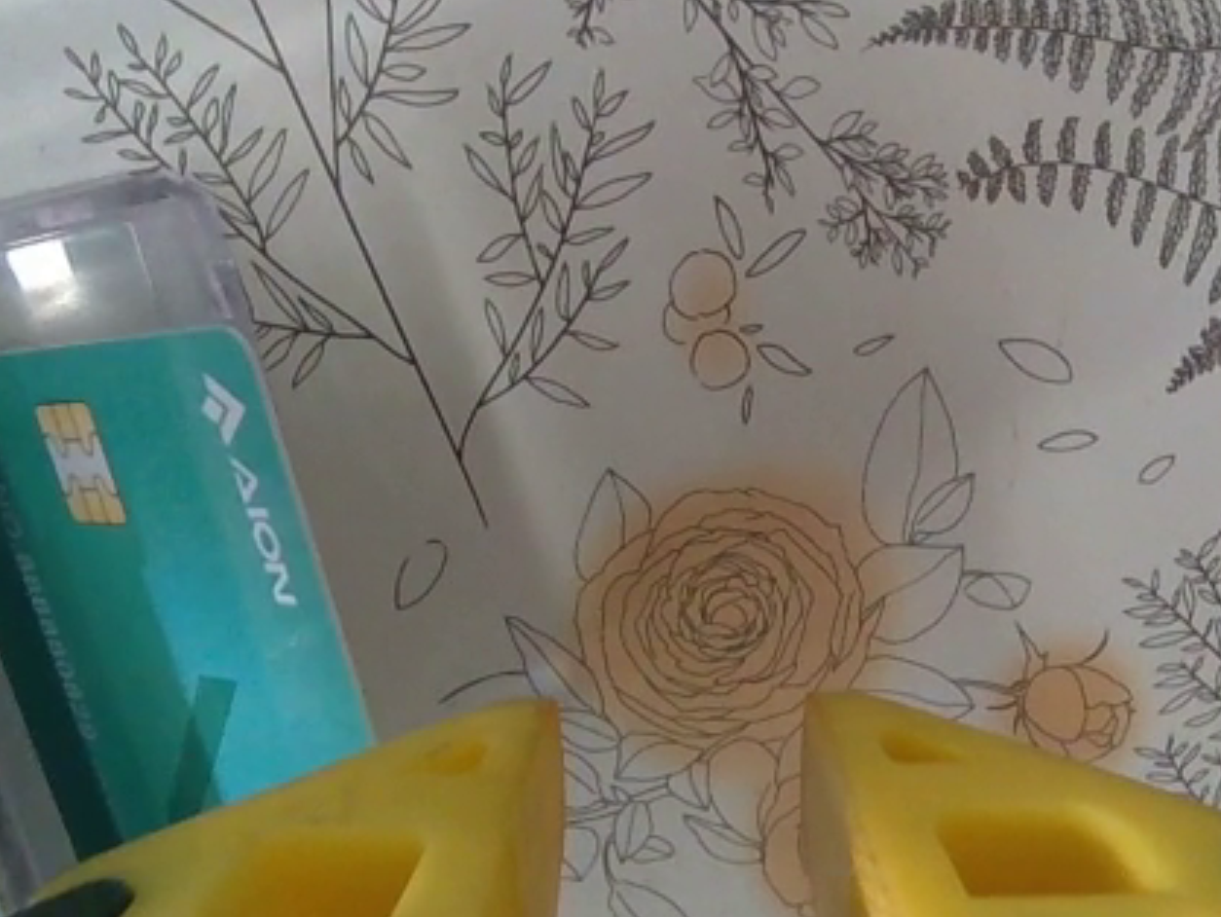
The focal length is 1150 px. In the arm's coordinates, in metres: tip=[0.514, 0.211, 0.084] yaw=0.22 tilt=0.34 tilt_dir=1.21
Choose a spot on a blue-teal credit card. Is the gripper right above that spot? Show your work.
Blue-teal credit card: at (124, 579)
Spot straight below the gripper: (589, 504)
Gap right in the picture ~ -0.046 m
Gap up in the picture ~ 0.013 m (measured parallel to the ground, though from here the point appears below the landing spot)
Picture right, in the arm's axes = (cos(yaw), sin(yaw)) = (cos(0.22), sin(0.22)) = (0.976, 0.218)
Picture up, in the arm's axes = (-sin(yaw), cos(yaw)) = (-0.218, 0.976)
Move = gap right * picture right + gap up * picture up = -0.046 * (0.976, 0.218) + 0.013 * (-0.218, 0.976) = (-0.048, 0.003) m
Target = tip + move = (0.514, 0.211) + (-0.048, 0.003) = (0.466, 0.214) m
Distance to move = sqrt((-0.048)**2 + 0.003**2) = 0.048 m
Lined up (within 0.02 m)? 0.048 >= 0.02, so no
